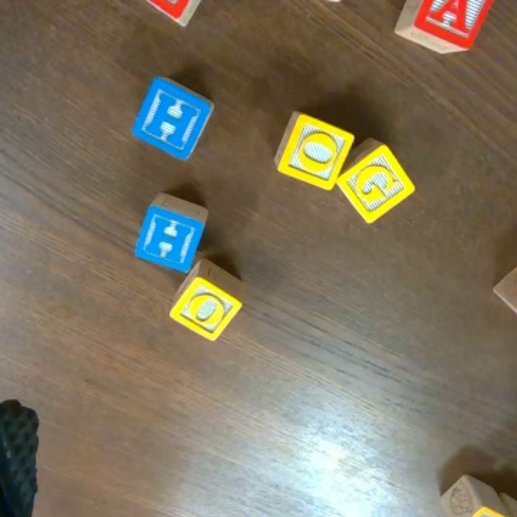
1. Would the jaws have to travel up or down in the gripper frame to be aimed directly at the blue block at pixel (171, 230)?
Down
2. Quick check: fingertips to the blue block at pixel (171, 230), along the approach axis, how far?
15.5 centimeters
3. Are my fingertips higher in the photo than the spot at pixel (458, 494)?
Yes
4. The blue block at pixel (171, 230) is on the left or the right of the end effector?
Left
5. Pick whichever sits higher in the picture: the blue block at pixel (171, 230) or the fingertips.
The blue block at pixel (171, 230)
